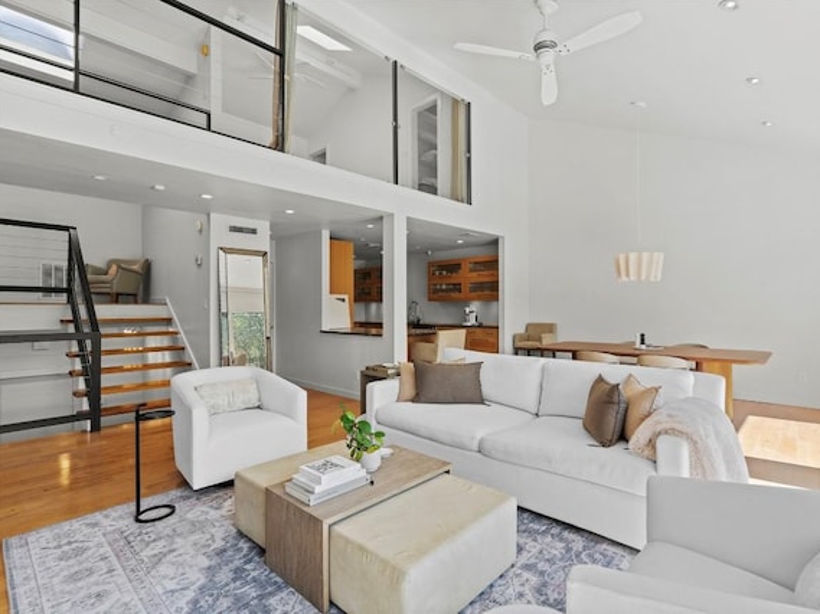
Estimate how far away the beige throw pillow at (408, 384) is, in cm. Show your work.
Edges: (407, 361), (407, 401)
Actual size ≈ 33.2 cm
Size in pixels = 401 − 361 = 40 px
Focal length ≈ 450 px
Depth = focal length × actual size ÷ size in pixels = 450 × 33.2 ÷ 40 = 373.5 cm
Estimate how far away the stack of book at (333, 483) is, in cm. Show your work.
Edges: (286, 493), (361, 463)
Actual size ≈ 37.8 cm
Size in pixels = √((361 − 286)² + (493 − 463)²) = 81 px
Depth = focal length × actual size ÷ size in pixels = 450 × 37.8 ÷ 81 = 210.0 cm
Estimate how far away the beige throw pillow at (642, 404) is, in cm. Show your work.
Edges: (649, 385), (625, 440)
Actual size ≈ 34.6 cm
Size in pixels = √((649 − 625)² + (440 − 385)²) = 60 px
Depth = focal length × actual size ÷ size in pixels = 450 × 34.6 ÷ 60 = 259.5 cm
